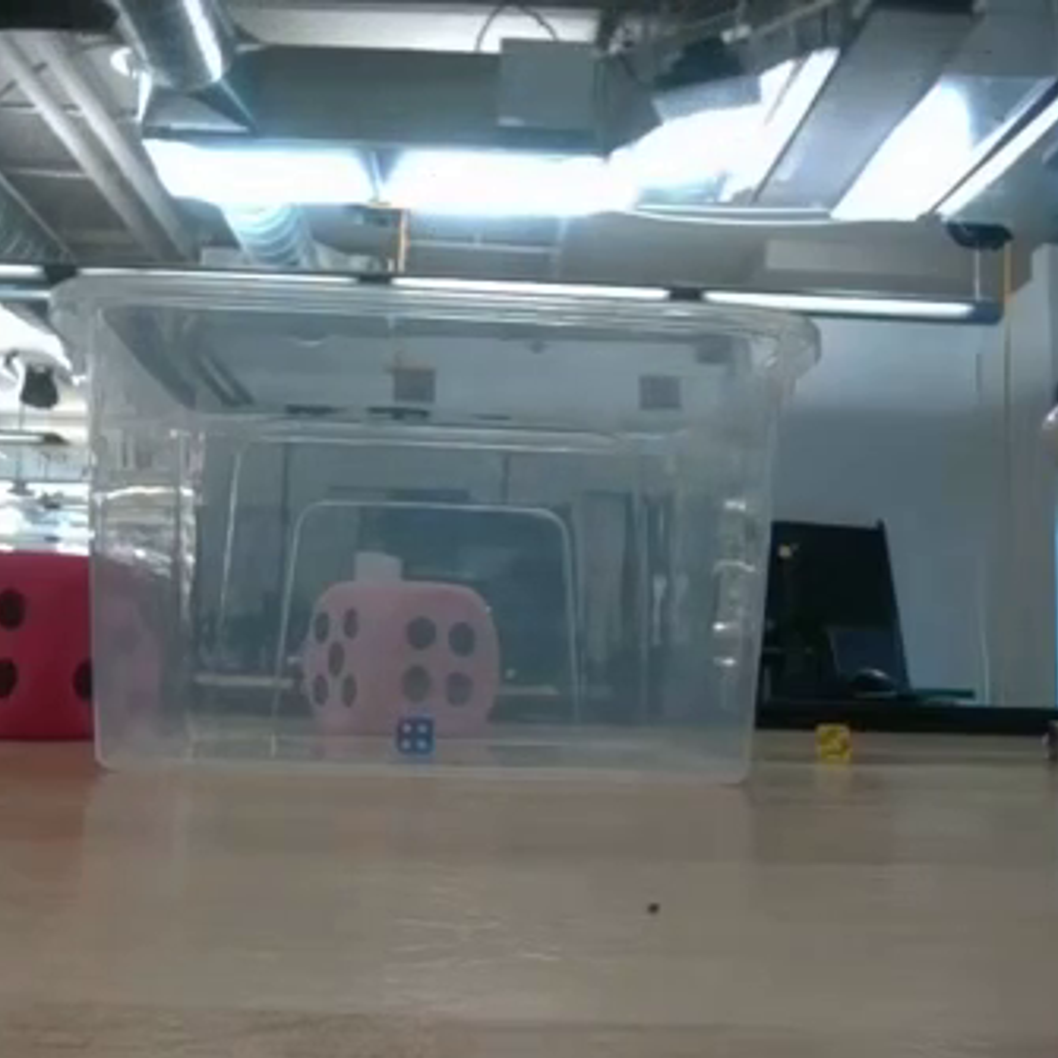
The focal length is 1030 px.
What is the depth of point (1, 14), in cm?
41.1
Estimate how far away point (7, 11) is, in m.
0.41
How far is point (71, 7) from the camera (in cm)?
41.4
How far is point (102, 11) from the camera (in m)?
0.42
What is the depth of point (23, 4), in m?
0.41
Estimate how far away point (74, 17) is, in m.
0.42
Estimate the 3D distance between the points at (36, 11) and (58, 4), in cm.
0.9
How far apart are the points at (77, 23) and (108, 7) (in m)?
0.01
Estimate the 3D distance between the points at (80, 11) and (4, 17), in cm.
3.0
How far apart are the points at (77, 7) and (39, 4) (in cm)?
1.4
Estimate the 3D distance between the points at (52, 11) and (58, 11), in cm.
0.2
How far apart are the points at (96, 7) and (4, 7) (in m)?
0.03
